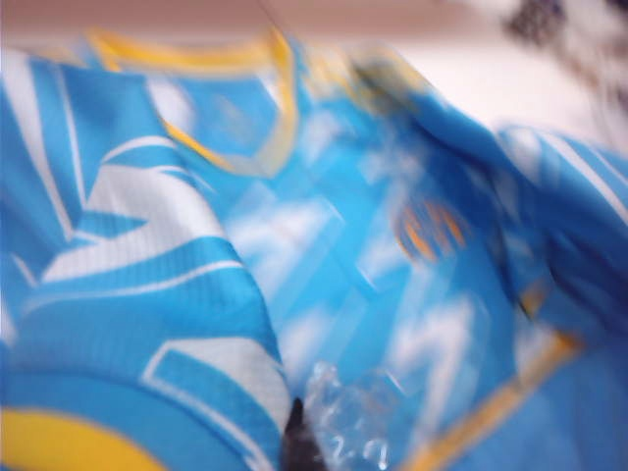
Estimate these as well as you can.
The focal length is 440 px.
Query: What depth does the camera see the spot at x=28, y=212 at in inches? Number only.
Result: 8.6
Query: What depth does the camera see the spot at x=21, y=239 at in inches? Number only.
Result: 8.3
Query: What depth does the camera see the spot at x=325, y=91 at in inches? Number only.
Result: 15.1
